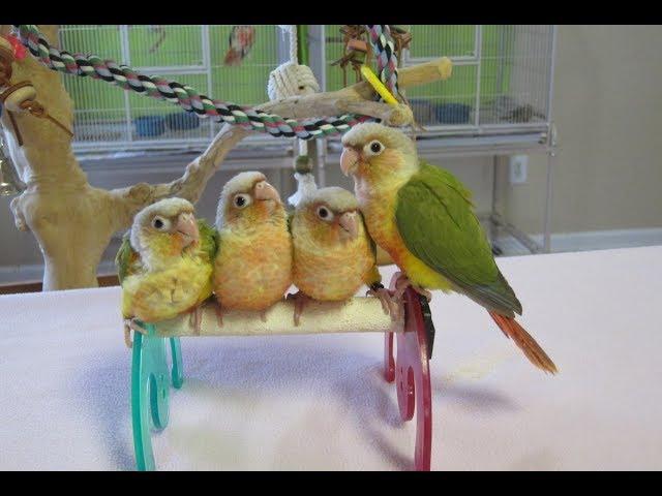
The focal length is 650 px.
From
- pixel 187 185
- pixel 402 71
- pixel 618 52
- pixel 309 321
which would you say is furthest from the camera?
pixel 618 52

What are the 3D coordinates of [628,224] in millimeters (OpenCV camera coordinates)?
(959, -75, 2084)

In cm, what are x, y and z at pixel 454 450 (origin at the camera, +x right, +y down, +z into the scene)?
(12, 20, 62)

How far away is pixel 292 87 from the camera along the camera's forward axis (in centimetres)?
77

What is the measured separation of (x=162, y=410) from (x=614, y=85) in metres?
1.75

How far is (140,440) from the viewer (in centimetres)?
57

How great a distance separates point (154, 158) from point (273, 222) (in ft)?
3.41

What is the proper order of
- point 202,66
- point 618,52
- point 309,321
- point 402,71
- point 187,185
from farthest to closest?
point 618,52, point 202,66, point 187,185, point 402,71, point 309,321

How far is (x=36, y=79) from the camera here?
904 mm

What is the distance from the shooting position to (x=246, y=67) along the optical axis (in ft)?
5.07

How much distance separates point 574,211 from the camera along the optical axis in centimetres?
204

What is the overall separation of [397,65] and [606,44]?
1.45 metres

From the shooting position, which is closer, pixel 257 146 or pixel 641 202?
pixel 257 146

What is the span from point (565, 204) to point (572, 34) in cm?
51

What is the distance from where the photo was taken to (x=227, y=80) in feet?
5.05

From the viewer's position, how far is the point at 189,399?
72 cm

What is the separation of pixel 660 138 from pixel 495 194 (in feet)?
1.79

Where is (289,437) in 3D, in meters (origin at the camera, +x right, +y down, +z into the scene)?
(-0.04, 0.19, 0.64)

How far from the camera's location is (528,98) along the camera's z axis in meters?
1.68

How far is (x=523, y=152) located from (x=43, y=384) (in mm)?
1271

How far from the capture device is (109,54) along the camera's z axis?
5.00ft

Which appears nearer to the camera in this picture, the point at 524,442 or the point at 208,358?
the point at 524,442

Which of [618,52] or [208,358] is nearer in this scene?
[208,358]
